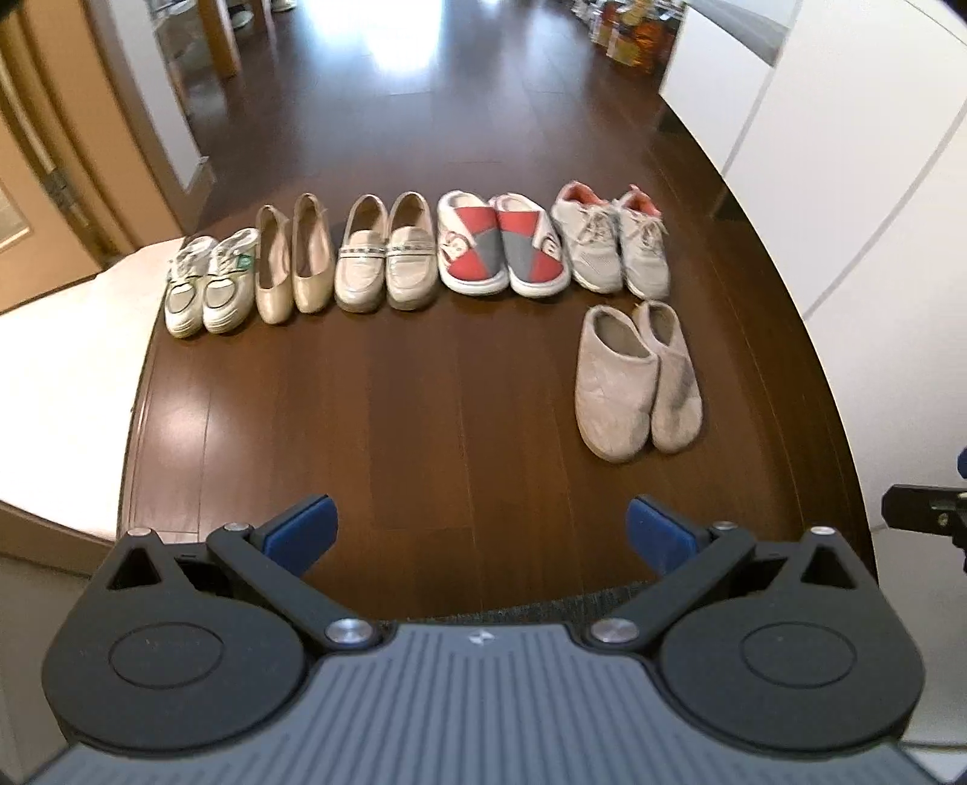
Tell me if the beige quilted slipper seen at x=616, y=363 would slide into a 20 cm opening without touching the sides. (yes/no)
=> Yes
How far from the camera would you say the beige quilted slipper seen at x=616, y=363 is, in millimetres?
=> 678 mm
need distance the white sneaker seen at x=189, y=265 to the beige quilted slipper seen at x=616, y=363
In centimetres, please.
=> 80 cm
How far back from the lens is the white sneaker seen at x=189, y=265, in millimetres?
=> 720 mm
